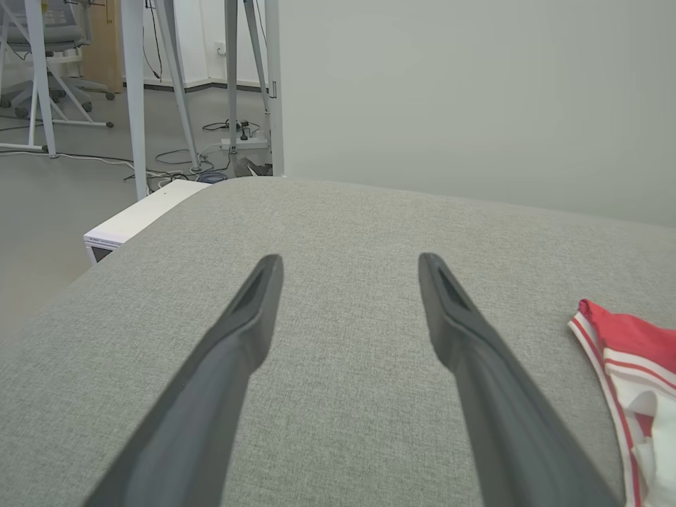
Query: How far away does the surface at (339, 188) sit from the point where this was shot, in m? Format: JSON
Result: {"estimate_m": 0.511}
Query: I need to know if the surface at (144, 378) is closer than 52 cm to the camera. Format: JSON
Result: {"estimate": true}
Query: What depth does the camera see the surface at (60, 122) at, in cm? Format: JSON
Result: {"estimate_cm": 199.5}
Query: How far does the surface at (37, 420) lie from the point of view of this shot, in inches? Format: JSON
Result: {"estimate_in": 8.3}
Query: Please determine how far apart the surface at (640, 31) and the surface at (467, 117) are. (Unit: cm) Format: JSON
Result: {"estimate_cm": 28.7}
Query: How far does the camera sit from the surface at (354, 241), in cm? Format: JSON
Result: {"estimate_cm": 37.5}
